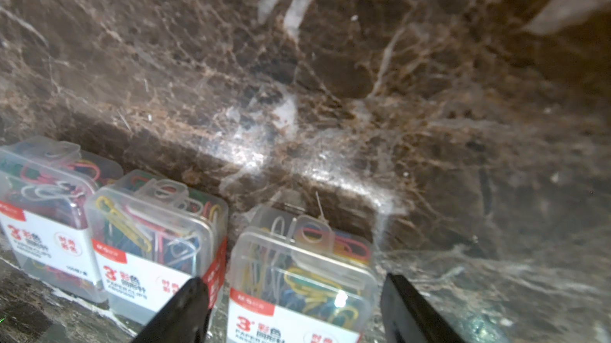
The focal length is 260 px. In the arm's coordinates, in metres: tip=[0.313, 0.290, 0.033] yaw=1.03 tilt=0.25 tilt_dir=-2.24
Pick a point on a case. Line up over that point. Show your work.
Case: pixel (39, 176)
Spot straight below the gripper: (297, 289)
Gap right in the image ≈ -0.109 m
Gap up in the image ≈ 0.028 m
Image right, in the arm's axes = (cos(yaw), sin(yaw)) = (cos(1.03), sin(1.03)) = (0.515, 0.857)
Image up, in the arm's axes = (-sin(yaw), cos(yaw)) = (-0.857, 0.515)
Move = gap right × image right + gap up × image up = -0.109 × (0.515, 0.857) + 0.028 × (-0.857, 0.515) = (-0.080, -0.079) m
New position = tip + move = (0.313, 0.290) + (-0.080, -0.079) = (0.233, 0.211) m
Length of the move = √((-0.080)² + (-0.079)²) = 0.112 m
Lined up before the move (within 0.02 m)? 0.112 ≥ 0.02, so no
